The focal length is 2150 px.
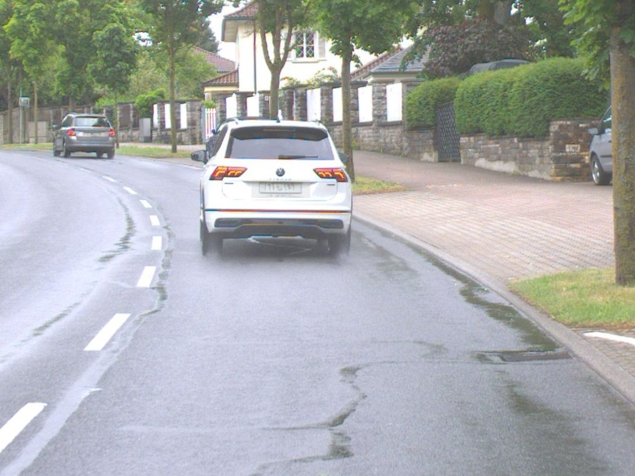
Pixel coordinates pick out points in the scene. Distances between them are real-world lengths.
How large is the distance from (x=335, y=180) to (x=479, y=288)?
5.19 m

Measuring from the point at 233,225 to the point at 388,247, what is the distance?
1955mm

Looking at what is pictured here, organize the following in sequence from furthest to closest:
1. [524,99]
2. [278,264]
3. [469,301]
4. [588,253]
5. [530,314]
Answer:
[524,99] > [278,264] > [588,253] > [469,301] > [530,314]

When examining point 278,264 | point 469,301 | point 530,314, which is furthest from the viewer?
point 278,264

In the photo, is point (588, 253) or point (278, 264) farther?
point (278, 264)

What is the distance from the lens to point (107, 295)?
18811 mm

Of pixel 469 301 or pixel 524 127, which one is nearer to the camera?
pixel 469 301

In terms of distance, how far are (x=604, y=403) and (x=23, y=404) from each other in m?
3.27

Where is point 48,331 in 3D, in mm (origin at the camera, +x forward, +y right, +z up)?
(15741, -1961, -677)

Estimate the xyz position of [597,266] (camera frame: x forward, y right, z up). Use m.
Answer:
(20.97, 2.74, -0.28)

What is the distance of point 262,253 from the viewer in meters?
24.7

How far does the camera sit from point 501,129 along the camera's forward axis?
51733 mm

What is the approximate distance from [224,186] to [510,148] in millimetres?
26044

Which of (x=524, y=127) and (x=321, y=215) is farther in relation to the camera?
(x=524, y=127)

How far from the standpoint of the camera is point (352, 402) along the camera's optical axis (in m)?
12.1

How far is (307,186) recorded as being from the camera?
24971mm

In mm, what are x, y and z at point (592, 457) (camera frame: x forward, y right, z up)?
(10217, 1306, -1040)

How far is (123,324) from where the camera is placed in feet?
53.8

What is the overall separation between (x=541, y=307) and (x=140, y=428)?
7532mm

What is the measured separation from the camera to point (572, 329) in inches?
634

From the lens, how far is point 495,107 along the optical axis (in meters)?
51.4

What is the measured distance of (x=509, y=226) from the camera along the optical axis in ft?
95.1

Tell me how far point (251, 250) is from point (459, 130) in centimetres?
3209
